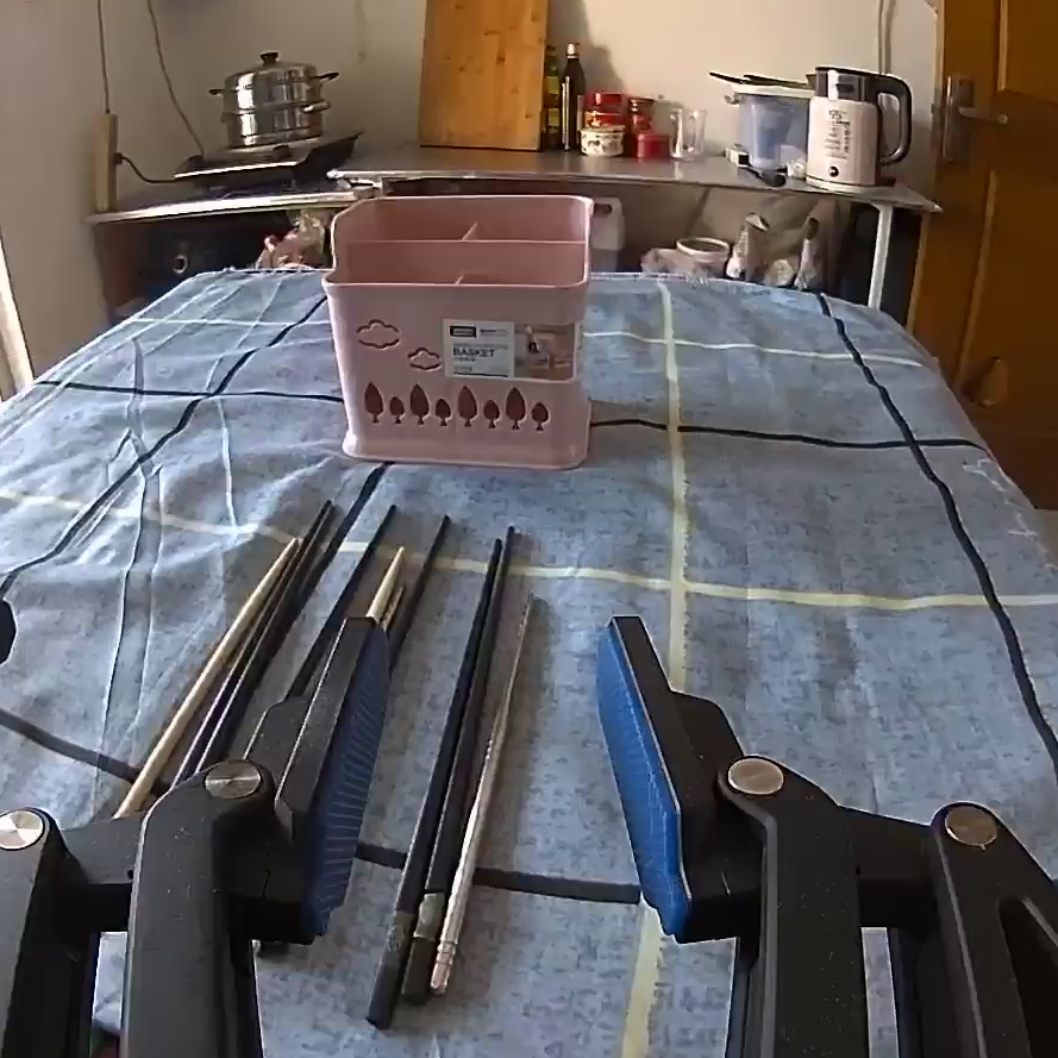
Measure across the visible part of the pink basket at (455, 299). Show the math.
Physical size ≈ 13.8 cm
Edge pixels: (333, 329), (579, 332)
Size in the image = √((579 - 333)² + (332 - 329)²) = 246 px
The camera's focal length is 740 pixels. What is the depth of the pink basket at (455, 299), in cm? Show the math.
Distance = focal length × physical size / size in the image = 740 × 13.8 / 246 = 41.5 cm
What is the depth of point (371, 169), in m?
1.390
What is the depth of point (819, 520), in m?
0.358
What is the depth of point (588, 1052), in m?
0.152
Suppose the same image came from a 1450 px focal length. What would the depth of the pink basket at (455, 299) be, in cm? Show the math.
Distance = focal length × physical size / size in the image = 1450 × 13.8 / 246 = 81.3 cm
